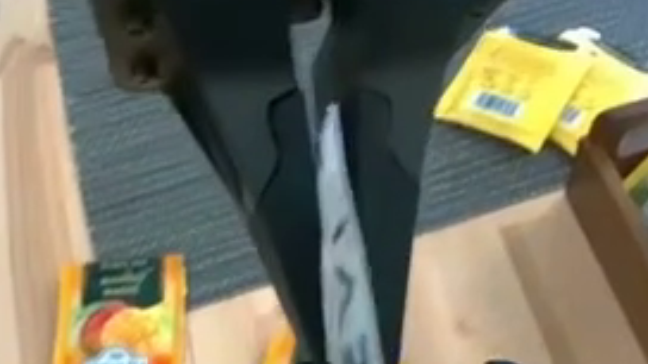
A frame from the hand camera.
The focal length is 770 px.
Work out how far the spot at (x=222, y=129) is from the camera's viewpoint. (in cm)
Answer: About 12.9 centimeters.
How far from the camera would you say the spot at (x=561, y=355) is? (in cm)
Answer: About 35.6 centimeters.
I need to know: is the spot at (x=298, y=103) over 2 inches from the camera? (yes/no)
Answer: Yes.
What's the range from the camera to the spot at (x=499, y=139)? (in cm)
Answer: About 42.9 centimeters.
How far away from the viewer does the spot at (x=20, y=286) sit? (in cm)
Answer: About 41.1 centimeters.
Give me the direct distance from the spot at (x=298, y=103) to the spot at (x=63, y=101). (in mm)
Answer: About 383 millimeters.
